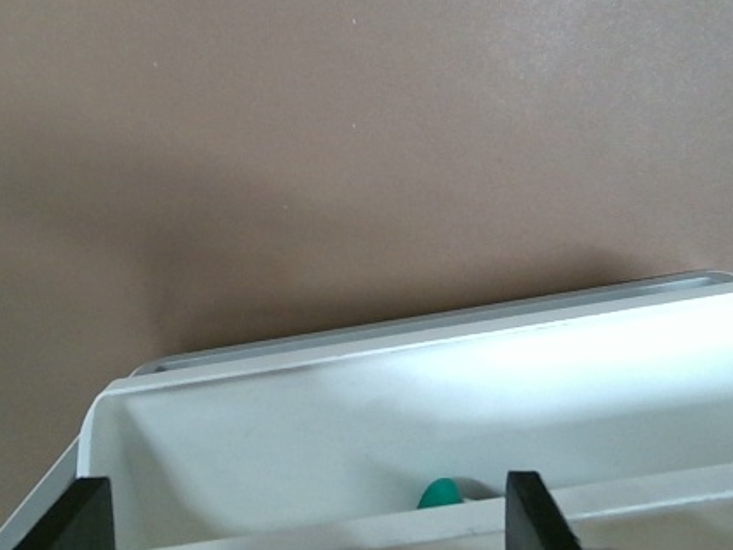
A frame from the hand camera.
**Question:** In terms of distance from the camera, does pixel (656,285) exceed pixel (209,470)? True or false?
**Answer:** True.

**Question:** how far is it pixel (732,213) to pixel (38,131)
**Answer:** 326 millimetres.

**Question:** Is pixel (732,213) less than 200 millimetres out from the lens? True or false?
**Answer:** False.

